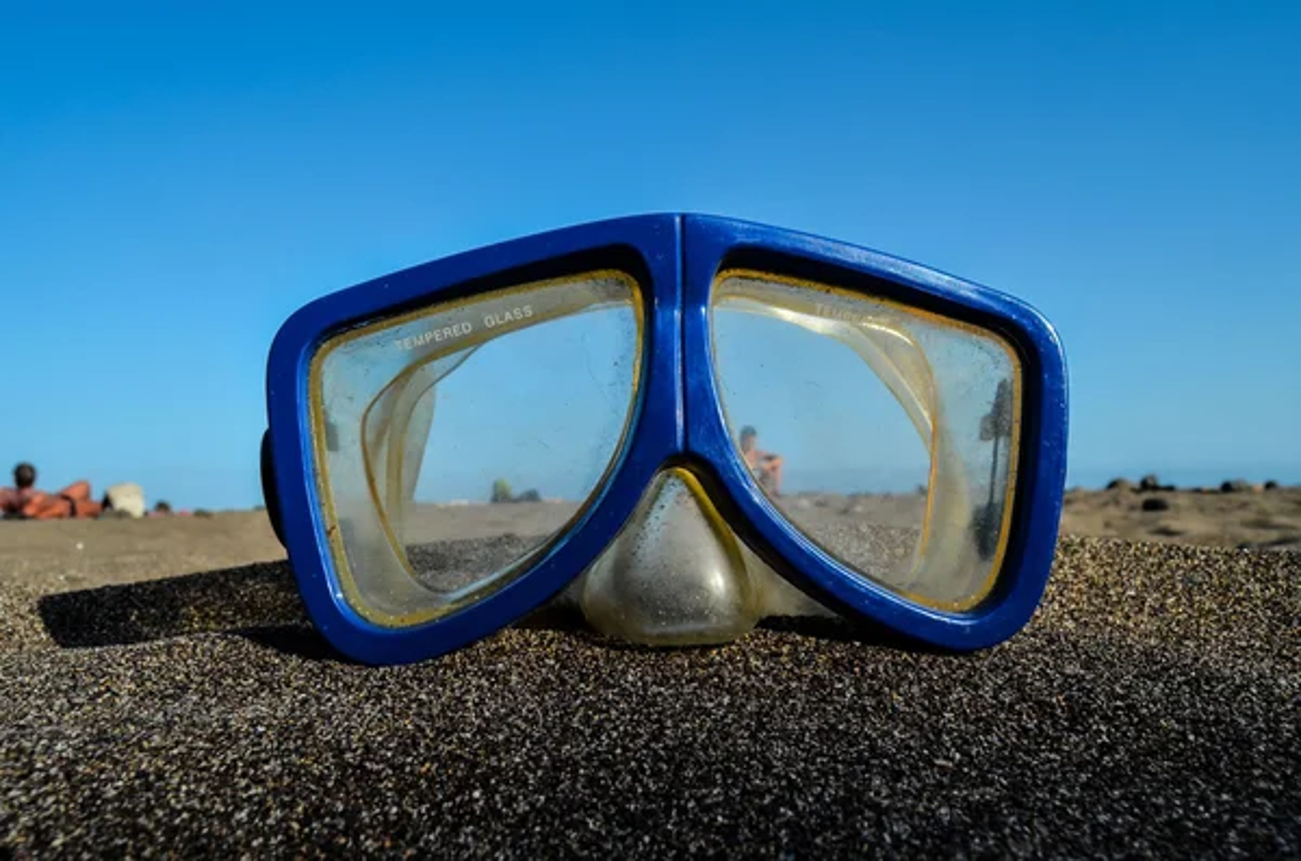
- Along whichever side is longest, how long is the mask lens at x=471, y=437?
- 9cm.
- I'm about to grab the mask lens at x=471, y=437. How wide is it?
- 6cm.
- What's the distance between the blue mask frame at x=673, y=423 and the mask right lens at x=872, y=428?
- 5cm.
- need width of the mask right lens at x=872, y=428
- 6cm.
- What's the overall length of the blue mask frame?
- 16cm.
